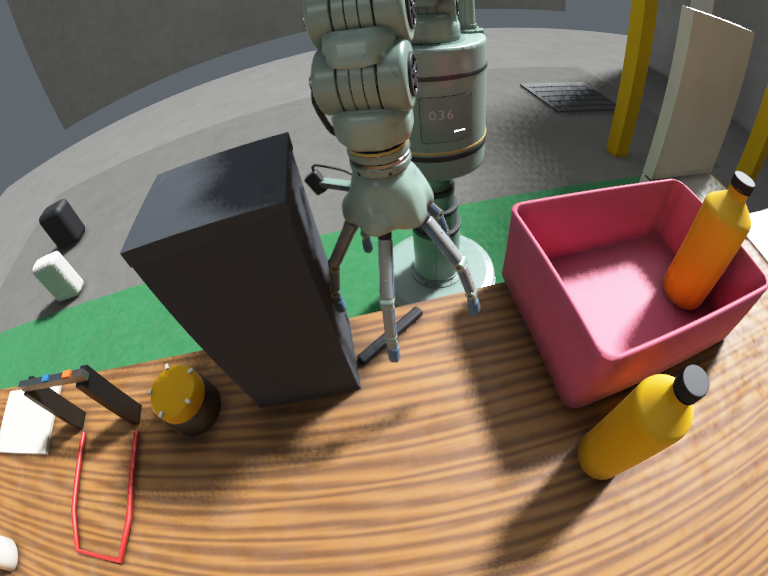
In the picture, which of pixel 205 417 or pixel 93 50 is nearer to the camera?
pixel 205 417

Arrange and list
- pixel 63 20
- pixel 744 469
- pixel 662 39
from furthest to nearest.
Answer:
pixel 63 20 > pixel 662 39 > pixel 744 469

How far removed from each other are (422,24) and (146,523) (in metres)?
1.06

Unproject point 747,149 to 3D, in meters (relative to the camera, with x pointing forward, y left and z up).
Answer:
(1.351, -2.217, 0.845)

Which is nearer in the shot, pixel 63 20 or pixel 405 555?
pixel 405 555

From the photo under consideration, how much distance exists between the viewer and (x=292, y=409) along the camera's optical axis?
0.55 meters

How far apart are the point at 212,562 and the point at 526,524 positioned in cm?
44.9

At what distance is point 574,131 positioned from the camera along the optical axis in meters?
2.45

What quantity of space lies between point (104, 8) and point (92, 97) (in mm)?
2262

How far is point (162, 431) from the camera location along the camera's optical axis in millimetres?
540

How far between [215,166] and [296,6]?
8351mm

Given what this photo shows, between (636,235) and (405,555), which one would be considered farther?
(636,235)

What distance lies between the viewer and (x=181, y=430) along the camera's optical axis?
507 mm

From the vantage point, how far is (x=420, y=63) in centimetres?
66.3

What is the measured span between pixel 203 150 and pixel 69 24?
23.952 feet

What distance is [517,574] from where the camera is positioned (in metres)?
0.35

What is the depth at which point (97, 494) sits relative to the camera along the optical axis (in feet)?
1.50

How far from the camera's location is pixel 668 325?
1.755 feet

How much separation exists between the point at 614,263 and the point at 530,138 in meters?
2.14

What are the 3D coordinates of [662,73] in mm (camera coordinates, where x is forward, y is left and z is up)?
(3530, -3925, 3023)

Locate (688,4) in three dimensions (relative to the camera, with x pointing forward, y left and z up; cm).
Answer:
(249.1, -383.0, 356.6)

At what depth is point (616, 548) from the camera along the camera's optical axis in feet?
1.12

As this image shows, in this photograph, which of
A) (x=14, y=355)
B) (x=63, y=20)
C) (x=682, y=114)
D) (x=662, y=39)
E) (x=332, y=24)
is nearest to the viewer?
(x=332, y=24)
